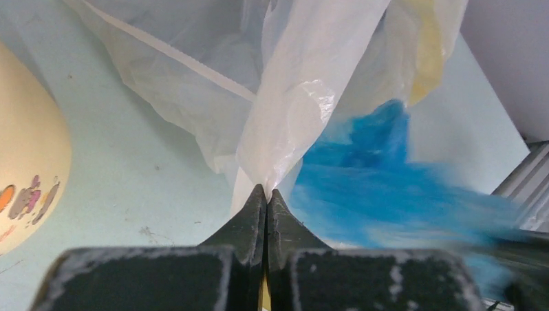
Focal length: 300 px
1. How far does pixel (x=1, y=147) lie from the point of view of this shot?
The z-distance from the camera to pixel (x=1, y=147) is 16.3 centimetres.
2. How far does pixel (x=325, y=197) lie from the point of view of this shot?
The z-distance from the camera to pixel (x=325, y=197) is 22.2 centimetres.
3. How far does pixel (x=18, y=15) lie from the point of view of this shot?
The z-distance from the camera to pixel (x=18, y=15) is 30.9 centimetres.
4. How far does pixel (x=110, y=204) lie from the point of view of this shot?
The z-distance from the camera to pixel (x=110, y=204) is 31.2 centimetres.
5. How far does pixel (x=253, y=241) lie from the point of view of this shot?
The z-distance from the camera to pixel (x=253, y=241) is 8.1 centimetres.
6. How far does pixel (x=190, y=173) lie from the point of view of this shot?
The z-distance from the camera to pixel (x=190, y=173) is 34.4 centimetres.
